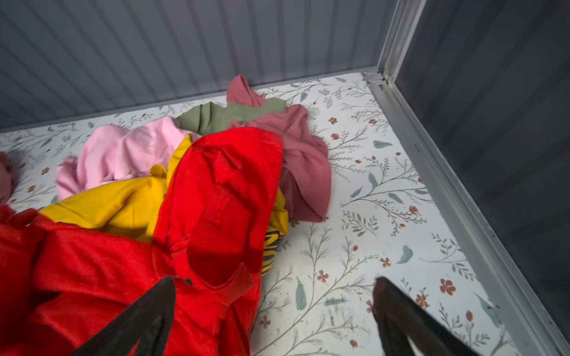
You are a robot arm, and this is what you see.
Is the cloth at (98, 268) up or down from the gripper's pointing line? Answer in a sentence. Go down.
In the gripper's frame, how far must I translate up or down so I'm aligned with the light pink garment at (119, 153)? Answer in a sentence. It's 0.024 m down.
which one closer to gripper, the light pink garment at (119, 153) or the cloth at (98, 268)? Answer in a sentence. The cloth is nearer.
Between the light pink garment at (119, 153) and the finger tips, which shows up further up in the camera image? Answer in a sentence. The light pink garment at (119, 153) is further up in the camera image.
